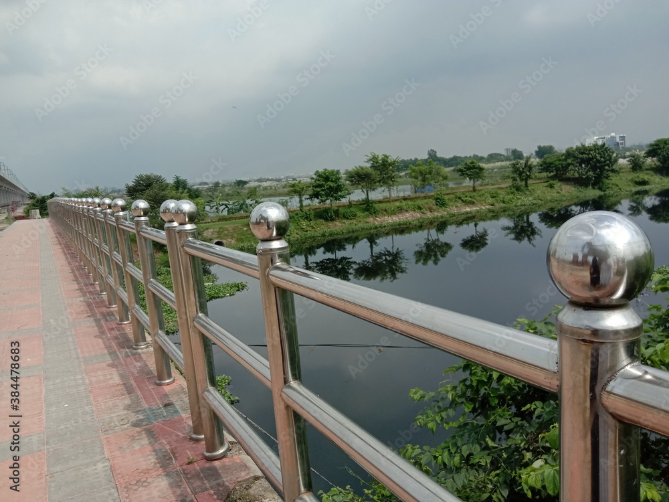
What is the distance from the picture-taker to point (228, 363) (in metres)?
9.26

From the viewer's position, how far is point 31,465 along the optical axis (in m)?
1.99

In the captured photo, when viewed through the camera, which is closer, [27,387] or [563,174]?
[27,387]

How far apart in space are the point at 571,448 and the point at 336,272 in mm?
21011

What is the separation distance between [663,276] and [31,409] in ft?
9.76

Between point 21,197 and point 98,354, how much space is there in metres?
52.0

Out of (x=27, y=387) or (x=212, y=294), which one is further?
(x=212, y=294)

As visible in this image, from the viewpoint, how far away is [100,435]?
2.21 metres

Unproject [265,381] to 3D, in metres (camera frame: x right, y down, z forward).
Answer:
(-0.18, 0.34, 1.28)

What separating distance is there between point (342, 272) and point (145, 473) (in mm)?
19966

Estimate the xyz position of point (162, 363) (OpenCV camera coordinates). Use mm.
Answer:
(-935, 614, 2686)

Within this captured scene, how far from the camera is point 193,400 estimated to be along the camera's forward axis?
6.59 ft

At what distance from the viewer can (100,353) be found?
3293mm

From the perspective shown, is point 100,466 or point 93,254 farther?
point 93,254

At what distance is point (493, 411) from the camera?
6.37 feet

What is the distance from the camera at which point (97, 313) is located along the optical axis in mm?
4336

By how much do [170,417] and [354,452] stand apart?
1740 mm

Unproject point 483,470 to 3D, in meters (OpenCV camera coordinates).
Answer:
(0.54, 0.80, 1.79)

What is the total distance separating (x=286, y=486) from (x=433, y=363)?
7.54m

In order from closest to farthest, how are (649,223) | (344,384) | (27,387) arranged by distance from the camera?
1. (27,387)
2. (344,384)
3. (649,223)

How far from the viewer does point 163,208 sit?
6.36 ft

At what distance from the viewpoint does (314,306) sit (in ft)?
44.3

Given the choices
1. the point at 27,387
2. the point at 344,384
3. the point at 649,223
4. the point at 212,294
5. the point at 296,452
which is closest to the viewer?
the point at 296,452
